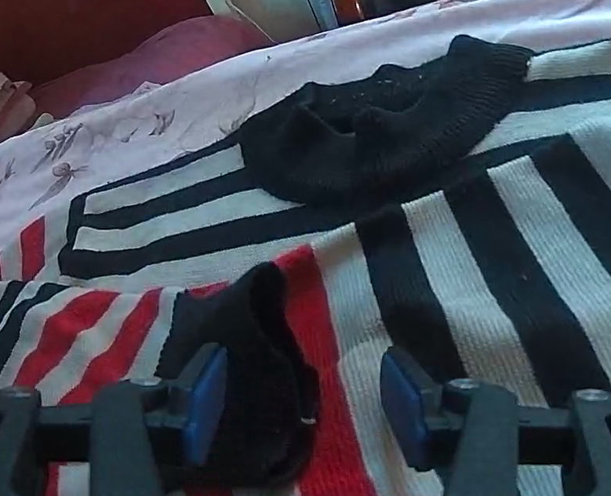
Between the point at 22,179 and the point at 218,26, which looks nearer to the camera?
the point at 22,179

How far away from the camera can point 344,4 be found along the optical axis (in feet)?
3.626

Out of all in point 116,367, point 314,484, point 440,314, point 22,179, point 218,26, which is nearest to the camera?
point 314,484

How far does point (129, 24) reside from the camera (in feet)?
5.402

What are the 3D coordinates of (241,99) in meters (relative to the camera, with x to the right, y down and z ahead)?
(-0.043, -0.099, 0.381)

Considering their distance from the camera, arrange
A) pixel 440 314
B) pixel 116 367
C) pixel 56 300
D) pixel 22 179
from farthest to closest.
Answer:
pixel 22 179 > pixel 56 300 > pixel 116 367 > pixel 440 314

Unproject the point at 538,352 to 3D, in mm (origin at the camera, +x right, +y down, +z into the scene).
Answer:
(68, 31, 159)

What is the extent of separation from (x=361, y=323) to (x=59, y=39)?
186.4cm

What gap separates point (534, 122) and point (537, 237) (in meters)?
0.071

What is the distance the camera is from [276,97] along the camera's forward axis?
364mm

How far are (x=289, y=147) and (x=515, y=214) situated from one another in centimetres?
13.3

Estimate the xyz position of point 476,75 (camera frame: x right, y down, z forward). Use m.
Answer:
(0.084, -0.084, 0.269)

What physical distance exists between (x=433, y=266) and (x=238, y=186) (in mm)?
131

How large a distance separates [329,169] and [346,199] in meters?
0.024

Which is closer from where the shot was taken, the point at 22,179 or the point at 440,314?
the point at 440,314

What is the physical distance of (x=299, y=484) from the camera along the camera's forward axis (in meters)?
0.158

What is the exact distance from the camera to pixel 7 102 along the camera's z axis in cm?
159.6

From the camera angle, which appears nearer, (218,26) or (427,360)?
(427,360)

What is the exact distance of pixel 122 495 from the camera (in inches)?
2.55

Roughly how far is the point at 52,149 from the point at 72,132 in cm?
2.7

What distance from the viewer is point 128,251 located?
29.8 cm

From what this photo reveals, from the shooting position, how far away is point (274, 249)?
255 mm

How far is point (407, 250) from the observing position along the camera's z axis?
215mm
